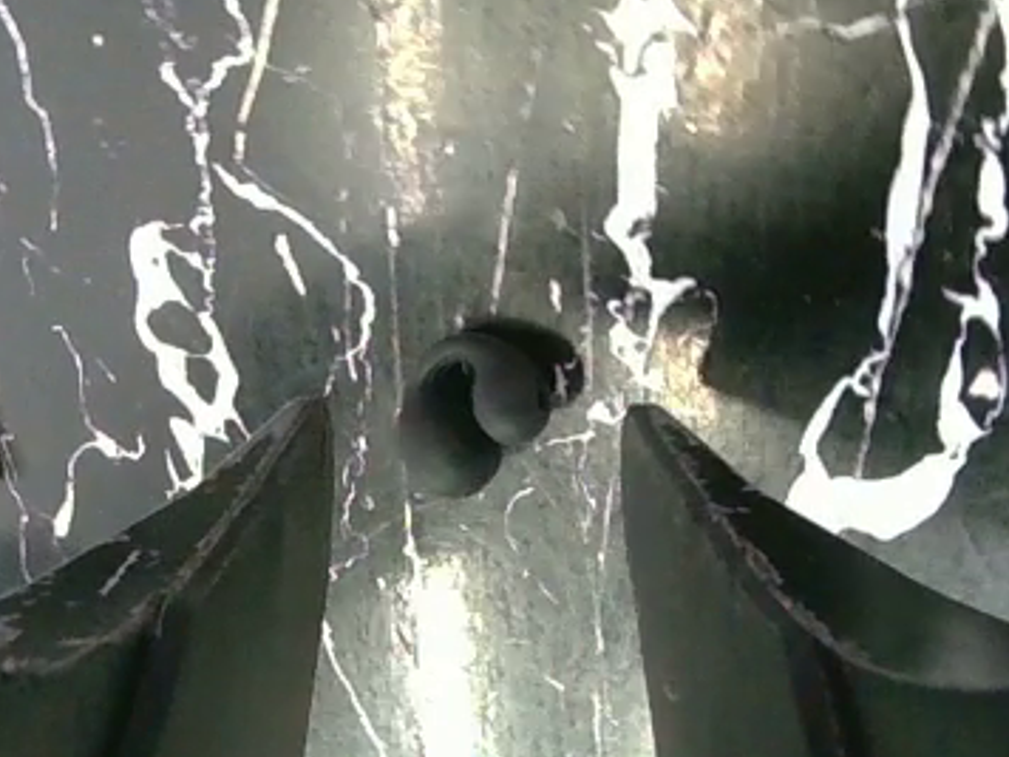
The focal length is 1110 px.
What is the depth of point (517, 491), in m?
0.18
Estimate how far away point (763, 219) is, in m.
0.14
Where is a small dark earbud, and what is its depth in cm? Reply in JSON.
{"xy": [486, 401], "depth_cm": 16.7}
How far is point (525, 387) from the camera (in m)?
0.17
